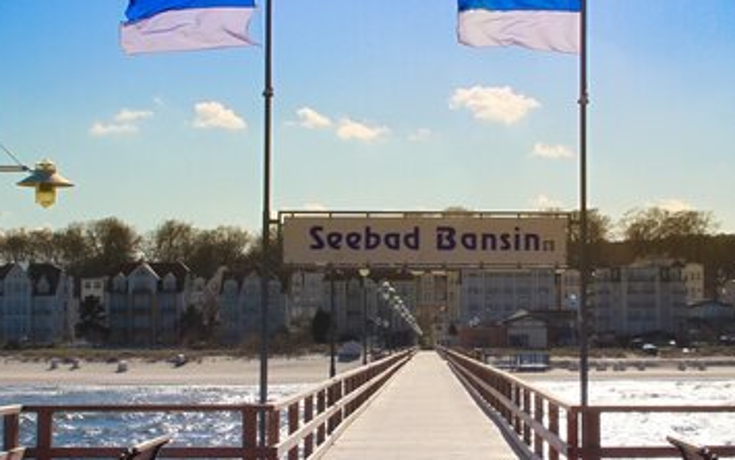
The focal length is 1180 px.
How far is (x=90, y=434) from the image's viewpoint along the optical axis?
4060cm

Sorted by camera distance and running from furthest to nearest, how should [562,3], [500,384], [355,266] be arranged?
1. [500,384]
2. [355,266]
3. [562,3]

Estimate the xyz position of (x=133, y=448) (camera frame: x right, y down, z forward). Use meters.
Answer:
(-1.83, 1.71, 9.38)

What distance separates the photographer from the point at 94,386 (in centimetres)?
7828

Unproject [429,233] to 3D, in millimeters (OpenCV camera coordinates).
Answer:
(851, 42, 16103)

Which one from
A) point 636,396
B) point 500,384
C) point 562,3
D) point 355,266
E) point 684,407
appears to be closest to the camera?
point 684,407

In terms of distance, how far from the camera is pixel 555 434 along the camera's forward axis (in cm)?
1231

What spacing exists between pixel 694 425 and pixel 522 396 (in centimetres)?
2518

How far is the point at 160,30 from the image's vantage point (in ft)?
44.4

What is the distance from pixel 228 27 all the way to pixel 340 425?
8.61m

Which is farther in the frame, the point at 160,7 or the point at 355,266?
the point at 355,266

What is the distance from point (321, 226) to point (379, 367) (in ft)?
63.3

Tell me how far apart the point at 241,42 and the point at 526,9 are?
3228 millimetres

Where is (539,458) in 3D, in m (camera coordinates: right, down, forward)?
(2.12, 2.82, 14.45)

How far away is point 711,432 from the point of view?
38000 mm

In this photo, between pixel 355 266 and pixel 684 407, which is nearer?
pixel 684 407

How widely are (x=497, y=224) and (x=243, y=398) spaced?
48138 mm

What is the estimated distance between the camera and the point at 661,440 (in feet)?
111

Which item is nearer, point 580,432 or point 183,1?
point 580,432

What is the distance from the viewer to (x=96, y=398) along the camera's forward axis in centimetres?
6799

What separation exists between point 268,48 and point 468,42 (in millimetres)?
2248

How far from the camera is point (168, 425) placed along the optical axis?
1780 inches

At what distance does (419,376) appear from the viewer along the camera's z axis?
47.1 m
